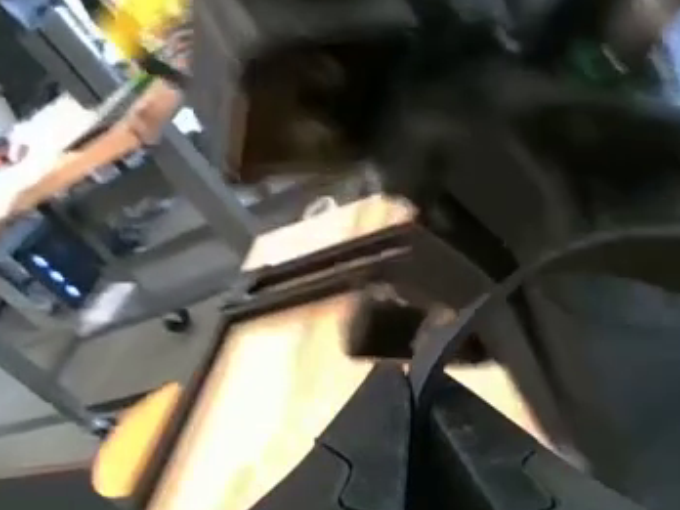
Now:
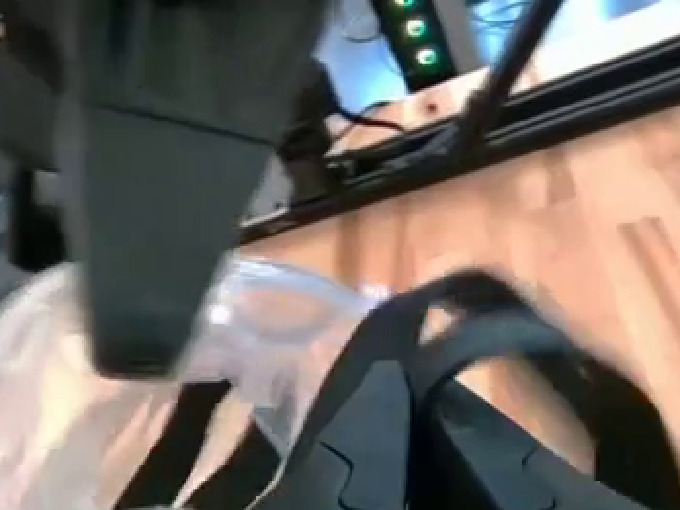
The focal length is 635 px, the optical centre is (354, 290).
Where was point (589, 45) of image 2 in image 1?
out of view
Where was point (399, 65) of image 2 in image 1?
hidden
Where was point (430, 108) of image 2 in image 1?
hidden
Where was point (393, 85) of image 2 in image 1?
hidden
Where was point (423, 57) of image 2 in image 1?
hidden
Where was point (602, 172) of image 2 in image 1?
out of view
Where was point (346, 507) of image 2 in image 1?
on the gripper
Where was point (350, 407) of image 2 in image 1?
on the gripper
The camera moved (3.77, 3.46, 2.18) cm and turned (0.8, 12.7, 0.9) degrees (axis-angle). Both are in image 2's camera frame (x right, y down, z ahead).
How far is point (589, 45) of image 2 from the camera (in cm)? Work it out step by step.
In image 1: out of view, so can't triangulate
Estimated depth ≈ 60.3 cm
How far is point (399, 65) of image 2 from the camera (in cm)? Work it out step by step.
In image 1: hidden, so can't triangulate
Estimated depth ≈ 239.0 cm
